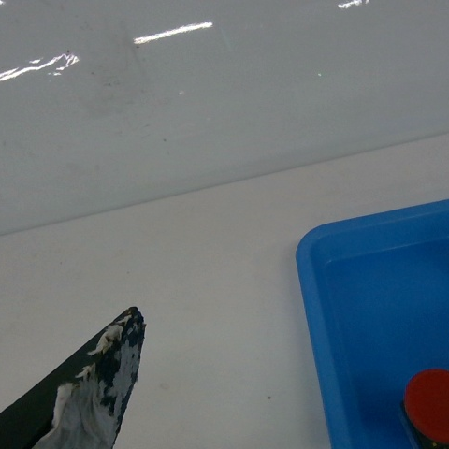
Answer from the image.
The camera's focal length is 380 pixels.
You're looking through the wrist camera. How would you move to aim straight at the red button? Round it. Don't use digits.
Eight centimetres right and eleven centimetres down
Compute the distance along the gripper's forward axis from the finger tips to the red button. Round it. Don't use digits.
Five centimetres
